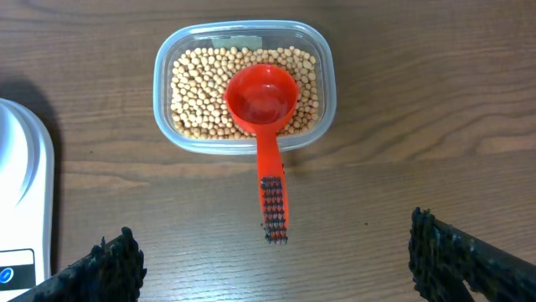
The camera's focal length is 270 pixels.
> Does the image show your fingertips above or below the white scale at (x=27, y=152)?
The fingertips appear below the white scale at (x=27, y=152) in the image.
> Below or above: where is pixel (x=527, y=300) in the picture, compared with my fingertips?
Pixel (x=527, y=300) appears below the fingertips in the picture.
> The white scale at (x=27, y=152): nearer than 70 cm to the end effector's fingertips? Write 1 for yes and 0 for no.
1
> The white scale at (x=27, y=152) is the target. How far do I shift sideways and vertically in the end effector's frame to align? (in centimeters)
It's 23.7 cm left and 4.2 cm down in the gripper's frame.
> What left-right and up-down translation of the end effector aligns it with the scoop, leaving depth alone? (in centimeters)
It needs 0.3 cm left and 1.2 cm up.
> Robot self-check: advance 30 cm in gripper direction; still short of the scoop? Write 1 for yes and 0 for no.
0
